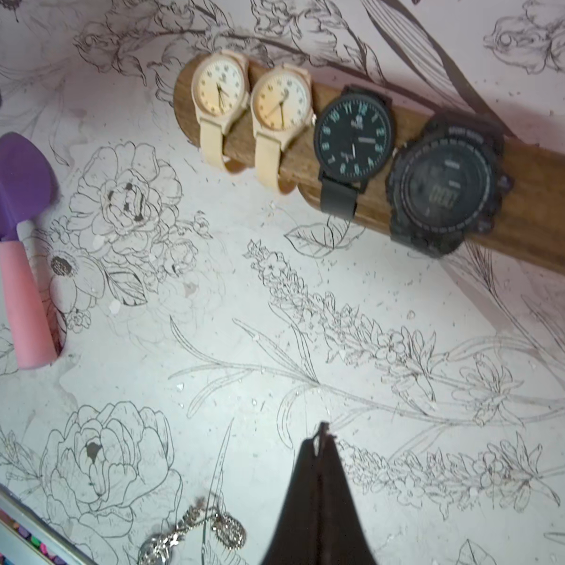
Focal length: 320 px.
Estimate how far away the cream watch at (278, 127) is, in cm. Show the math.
Actual span ≈ 2.8 cm
Endpoints: (253, 129), (308, 125)
Span in pixels = sqrt((308 - 253)^2 + (129 - 125)^2) = 55 px
Depth = focal length * actual span / span in pixels = 320 * 2.8 / 55 = 16.3 cm
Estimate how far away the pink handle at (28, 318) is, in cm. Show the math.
Actual span ≈ 10.1 cm
Endpoints: (11, 241), (39, 366)
Span in pixels = sqrt((39 - 11)^2 + (366 - 241)^2) = 128 px
Depth = focal length * actual span / span in pixels = 320 * 10.1 / 128 = 25.2 cm
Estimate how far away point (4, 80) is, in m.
0.314
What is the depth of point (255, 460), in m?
0.248
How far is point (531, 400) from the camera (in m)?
0.220
